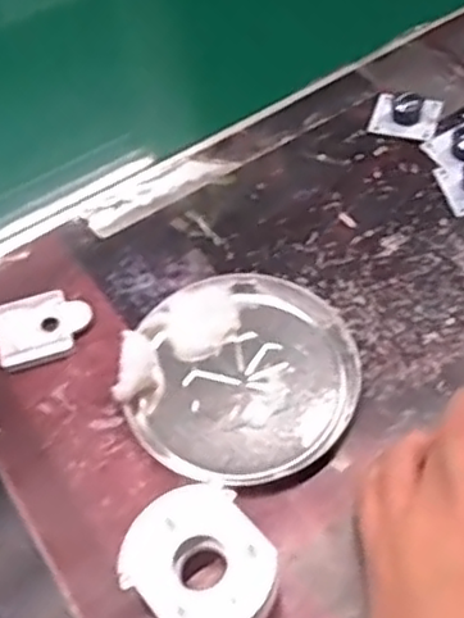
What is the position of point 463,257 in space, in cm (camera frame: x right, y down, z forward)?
(14.1, -3.2, 49.7)

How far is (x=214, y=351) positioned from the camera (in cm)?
47.1

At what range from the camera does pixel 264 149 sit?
0.56 meters

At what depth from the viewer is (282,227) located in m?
0.52

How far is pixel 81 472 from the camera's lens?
0.43m

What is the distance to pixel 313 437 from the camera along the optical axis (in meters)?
0.43

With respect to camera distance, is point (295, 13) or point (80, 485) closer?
point (80, 485)

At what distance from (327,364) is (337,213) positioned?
11.2 centimetres

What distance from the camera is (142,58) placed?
1190 mm

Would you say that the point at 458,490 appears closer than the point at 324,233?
Yes

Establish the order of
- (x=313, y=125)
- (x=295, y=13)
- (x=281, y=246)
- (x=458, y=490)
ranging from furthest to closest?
(x=295, y=13) > (x=313, y=125) > (x=281, y=246) > (x=458, y=490)

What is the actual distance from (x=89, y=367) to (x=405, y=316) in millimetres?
187

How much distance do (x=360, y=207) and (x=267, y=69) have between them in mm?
781

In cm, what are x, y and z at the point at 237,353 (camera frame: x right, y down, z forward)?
(0.3, 2.5, 47.1)

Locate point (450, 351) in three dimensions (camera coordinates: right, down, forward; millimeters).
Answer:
(123, 24, 461)

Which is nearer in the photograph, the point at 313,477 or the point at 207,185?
the point at 313,477

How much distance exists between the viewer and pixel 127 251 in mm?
517

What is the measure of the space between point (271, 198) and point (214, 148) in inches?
2.47

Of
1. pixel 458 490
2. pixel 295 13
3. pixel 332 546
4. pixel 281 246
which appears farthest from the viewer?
pixel 295 13

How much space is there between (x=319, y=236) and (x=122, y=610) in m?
0.25

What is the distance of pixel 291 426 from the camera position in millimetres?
440

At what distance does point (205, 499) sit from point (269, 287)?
0.15 metres

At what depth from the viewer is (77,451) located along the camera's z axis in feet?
1.44
